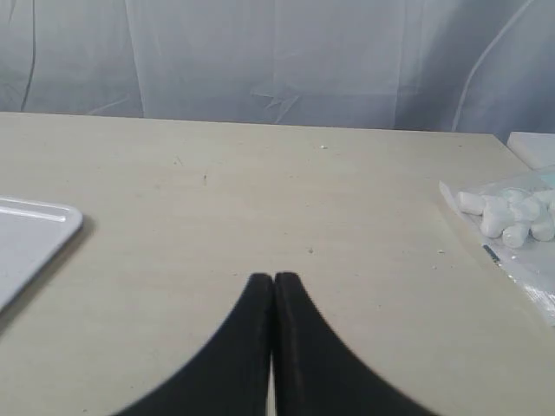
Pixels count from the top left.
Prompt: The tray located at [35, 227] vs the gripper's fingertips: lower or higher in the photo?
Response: higher

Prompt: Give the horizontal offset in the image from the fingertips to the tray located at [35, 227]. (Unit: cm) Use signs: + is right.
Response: -23.6

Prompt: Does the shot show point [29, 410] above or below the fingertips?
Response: below

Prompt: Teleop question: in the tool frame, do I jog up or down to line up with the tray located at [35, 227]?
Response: down

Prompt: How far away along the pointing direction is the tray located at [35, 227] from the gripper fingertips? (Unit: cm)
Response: 29.0

